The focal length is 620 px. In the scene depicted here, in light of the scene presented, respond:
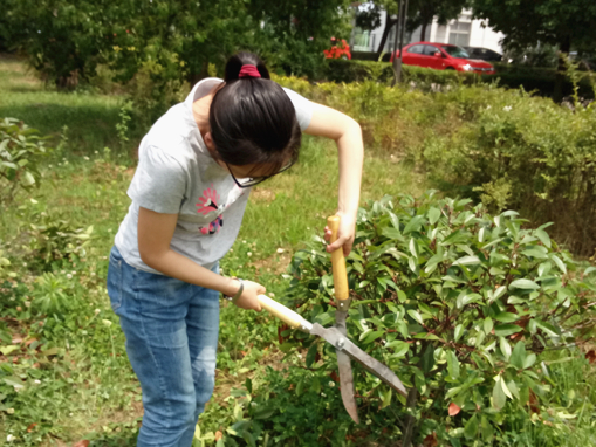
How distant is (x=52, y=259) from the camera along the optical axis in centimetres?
404

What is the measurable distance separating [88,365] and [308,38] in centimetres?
642

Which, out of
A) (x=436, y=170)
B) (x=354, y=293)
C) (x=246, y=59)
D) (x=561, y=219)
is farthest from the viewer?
(x=436, y=170)

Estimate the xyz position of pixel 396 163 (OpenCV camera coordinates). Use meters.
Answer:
(1.11, -0.68, 7.09)

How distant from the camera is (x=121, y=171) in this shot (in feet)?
20.9

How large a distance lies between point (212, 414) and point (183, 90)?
792 centimetres

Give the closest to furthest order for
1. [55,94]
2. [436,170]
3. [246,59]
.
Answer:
[246,59], [436,170], [55,94]

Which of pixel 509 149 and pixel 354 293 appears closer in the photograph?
pixel 354 293

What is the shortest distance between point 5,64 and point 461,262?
72.8 ft

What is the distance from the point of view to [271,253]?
14.4 feet

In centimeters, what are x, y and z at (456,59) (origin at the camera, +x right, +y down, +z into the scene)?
(486, -506, 1957)

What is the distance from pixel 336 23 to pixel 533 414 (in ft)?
22.4

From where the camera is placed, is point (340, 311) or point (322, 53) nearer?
point (340, 311)

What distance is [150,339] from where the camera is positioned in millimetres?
1792

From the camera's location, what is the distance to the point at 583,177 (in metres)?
4.51

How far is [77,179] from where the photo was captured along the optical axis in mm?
6030

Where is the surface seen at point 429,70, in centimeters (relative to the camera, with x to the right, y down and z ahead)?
(323, -377, 1568)

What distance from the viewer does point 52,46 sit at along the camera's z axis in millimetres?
9972

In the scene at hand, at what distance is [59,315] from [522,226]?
3573 mm

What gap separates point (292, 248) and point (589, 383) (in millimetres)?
2224

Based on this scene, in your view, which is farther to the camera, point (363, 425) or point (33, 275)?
point (33, 275)

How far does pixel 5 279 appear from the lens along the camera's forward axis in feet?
12.0

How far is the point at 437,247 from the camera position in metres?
1.98
